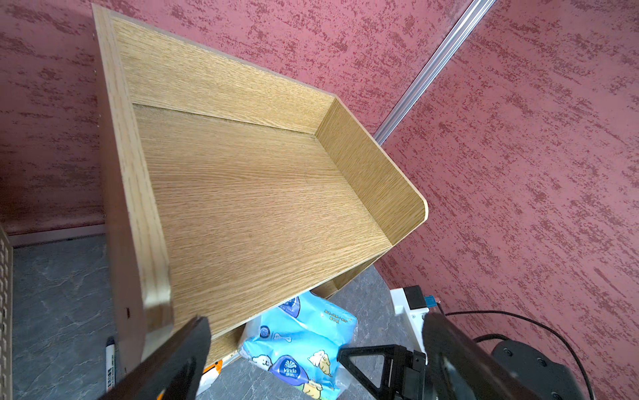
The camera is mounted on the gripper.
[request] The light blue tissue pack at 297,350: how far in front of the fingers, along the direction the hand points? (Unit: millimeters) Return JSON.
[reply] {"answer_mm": 109}
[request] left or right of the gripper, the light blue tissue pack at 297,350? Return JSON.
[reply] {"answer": "left"}
